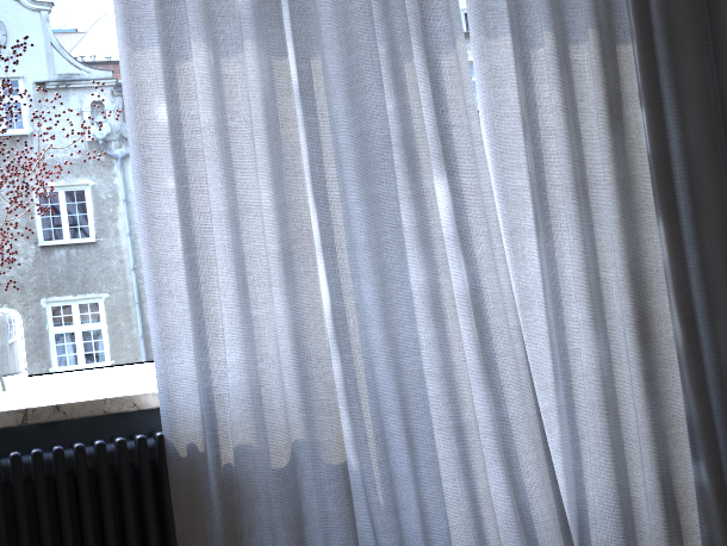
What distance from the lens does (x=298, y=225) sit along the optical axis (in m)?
2.45

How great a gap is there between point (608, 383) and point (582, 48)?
86cm

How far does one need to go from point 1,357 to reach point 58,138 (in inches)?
25.0

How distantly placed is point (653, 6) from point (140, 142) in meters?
1.42

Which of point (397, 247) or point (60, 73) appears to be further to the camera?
point (60, 73)

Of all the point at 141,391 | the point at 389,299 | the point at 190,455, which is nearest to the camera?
the point at 190,455

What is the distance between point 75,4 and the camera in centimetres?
278

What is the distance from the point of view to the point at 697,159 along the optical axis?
2875mm

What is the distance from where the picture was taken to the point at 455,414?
2.52 metres

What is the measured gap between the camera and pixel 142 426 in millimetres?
2504

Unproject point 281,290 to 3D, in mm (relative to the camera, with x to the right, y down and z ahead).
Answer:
(-192, 41, 2474)

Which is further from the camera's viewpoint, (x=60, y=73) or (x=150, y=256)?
(x=60, y=73)

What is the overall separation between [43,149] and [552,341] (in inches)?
53.4

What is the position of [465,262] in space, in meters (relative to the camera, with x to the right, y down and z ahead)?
(0.24, -0.02, 2.57)

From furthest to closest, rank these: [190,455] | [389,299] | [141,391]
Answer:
[141,391]
[389,299]
[190,455]

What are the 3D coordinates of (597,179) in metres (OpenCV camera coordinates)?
(0.59, -0.24, 2.74)

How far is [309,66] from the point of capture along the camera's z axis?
250cm

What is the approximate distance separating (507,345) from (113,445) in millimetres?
963

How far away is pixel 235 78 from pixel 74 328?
30.6 inches

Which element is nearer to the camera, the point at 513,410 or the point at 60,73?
the point at 513,410

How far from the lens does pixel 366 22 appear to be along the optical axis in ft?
8.39

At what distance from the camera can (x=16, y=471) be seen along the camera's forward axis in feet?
7.39

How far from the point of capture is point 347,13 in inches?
101
